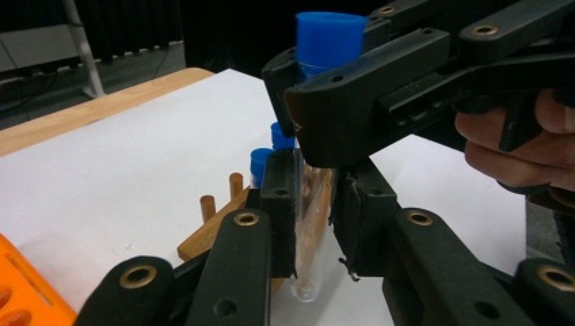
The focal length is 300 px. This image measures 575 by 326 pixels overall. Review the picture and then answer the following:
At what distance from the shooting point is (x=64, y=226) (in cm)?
25.6

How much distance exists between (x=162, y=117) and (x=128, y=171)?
11.8 cm

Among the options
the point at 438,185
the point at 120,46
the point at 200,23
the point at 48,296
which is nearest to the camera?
the point at 48,296

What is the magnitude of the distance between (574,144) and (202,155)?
1.053 feet

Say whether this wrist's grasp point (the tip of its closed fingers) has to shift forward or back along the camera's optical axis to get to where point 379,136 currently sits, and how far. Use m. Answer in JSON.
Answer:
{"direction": "back", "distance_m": 0.037}

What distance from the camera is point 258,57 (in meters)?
1.22

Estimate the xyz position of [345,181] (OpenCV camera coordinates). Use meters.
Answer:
(0.015, 0.005, 0.079)

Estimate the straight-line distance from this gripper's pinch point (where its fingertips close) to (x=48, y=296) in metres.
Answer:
0.17

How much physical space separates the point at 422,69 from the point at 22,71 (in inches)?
91.78

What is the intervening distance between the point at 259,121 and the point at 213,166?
0.12m

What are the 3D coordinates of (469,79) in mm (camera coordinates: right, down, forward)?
(45, -21, 72)

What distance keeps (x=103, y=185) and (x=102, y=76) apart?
1961 mm

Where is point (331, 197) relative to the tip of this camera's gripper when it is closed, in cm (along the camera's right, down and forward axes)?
(0.3, 0.2, -3.0)

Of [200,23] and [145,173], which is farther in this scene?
[200,23]

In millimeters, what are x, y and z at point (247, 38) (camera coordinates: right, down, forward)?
(-164, -508, 1198)

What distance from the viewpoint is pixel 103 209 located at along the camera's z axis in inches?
10.79

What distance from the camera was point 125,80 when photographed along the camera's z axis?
1.87 metres

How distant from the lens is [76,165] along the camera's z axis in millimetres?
318

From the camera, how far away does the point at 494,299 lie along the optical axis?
0.05 meters

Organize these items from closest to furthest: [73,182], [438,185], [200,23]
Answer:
[73,182] < [438,185] < [200,23]

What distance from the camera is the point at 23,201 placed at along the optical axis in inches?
10.72

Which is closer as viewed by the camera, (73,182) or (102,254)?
(102,254)

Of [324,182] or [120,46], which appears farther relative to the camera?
[120,46]

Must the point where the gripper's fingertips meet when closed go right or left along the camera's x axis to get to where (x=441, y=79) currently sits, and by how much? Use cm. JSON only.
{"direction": "right", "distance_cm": 2.8}

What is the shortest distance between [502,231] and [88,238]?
394mm

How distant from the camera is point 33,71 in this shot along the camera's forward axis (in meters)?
1.74

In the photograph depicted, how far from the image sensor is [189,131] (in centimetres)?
39.1
